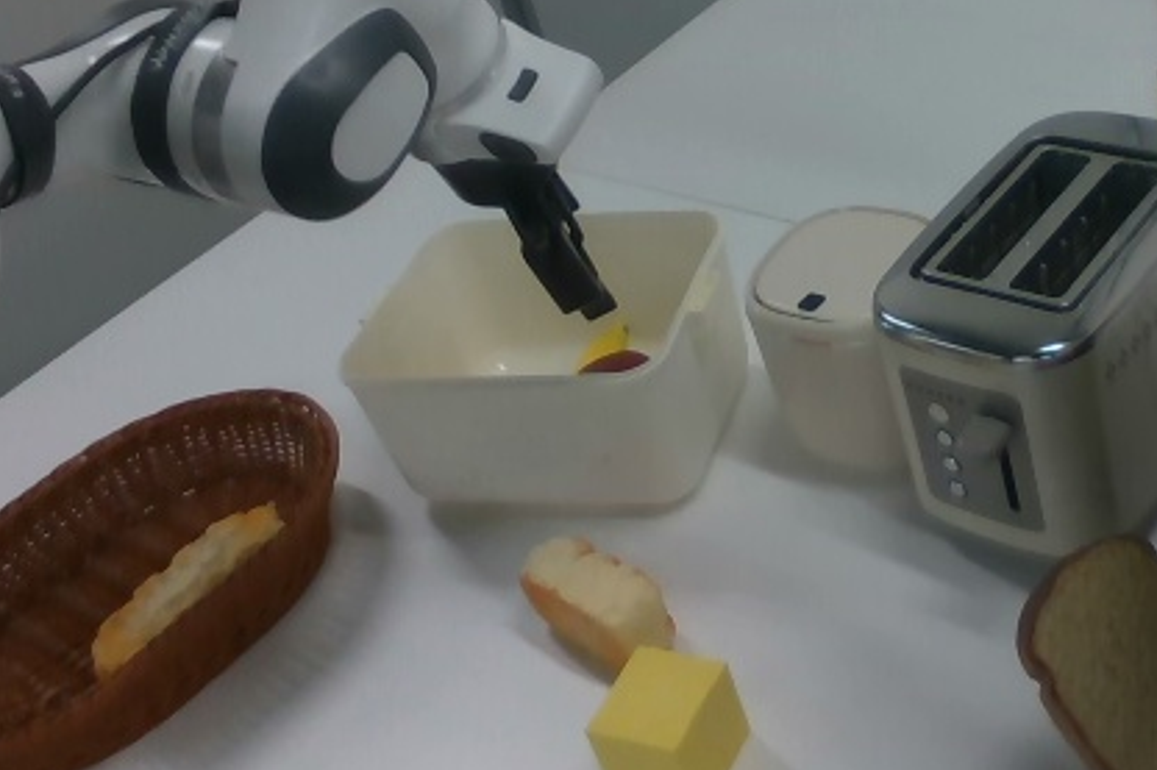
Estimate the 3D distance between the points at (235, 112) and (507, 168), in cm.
19.2
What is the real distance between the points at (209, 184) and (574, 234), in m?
0.243
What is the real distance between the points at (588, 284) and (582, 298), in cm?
1.2
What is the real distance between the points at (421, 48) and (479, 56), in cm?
4.9
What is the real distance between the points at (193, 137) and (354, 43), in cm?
9.2
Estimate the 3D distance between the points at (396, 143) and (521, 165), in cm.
13.1
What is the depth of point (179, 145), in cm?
83.9
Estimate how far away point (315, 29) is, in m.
0.824
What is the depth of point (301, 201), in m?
0.833
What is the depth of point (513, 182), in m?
0.984
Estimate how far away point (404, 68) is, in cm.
85.2
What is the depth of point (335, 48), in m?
0.826
